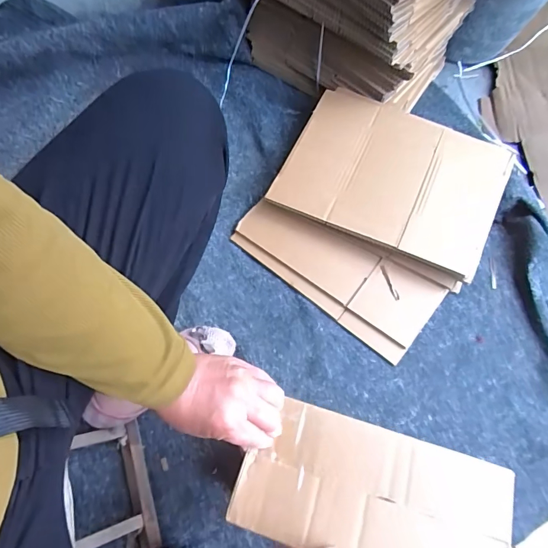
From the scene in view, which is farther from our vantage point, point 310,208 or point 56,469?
point 310,208

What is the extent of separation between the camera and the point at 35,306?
266 mm

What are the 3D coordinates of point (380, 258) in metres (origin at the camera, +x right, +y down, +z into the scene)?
(0.198, -0.028, 0.737)

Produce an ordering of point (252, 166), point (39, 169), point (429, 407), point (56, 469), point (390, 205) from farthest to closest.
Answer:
point (252, 166) > point (390, 205) > point (429, 407) > point (39, 169) > point (56, 469)

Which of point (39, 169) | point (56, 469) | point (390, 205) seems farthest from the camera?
point (390, 205)

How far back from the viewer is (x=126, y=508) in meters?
0.596

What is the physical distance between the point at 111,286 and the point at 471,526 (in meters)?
0.397

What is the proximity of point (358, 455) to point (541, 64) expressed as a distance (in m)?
1.118

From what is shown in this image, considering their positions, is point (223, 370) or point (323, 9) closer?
point (223, 370)

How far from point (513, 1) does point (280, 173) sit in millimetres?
651

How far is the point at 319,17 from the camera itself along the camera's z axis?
0.751 metres

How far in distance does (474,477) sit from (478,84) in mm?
980

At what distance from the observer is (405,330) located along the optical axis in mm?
693

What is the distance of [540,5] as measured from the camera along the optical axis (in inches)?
34.59

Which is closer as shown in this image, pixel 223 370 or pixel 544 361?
pixel 223 370

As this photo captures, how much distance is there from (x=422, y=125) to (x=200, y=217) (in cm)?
58.8

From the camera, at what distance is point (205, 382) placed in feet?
1.201

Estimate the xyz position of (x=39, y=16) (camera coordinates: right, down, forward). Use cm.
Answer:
(-57.0, -62.7, 96.5)

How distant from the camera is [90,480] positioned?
0.598 m

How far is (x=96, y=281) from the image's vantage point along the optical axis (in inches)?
11.80

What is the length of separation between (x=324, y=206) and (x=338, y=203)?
27 mm

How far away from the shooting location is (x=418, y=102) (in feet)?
3.066

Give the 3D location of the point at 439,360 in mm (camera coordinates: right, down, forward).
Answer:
(285, 148, 682)
